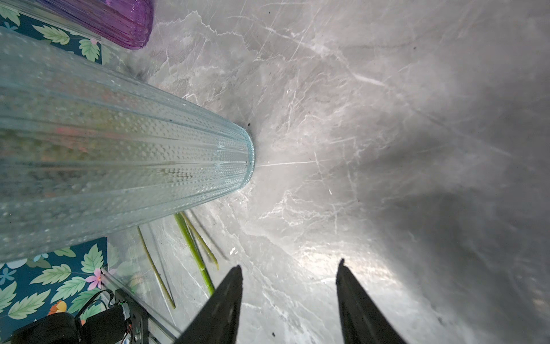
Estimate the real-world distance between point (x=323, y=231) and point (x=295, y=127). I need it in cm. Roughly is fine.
8

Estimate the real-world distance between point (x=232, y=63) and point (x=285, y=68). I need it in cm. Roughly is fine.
8

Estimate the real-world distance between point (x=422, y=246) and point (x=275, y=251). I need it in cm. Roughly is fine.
11

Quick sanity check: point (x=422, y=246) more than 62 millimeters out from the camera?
yes

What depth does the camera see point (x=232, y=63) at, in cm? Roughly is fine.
21

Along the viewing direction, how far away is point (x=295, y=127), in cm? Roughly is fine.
16

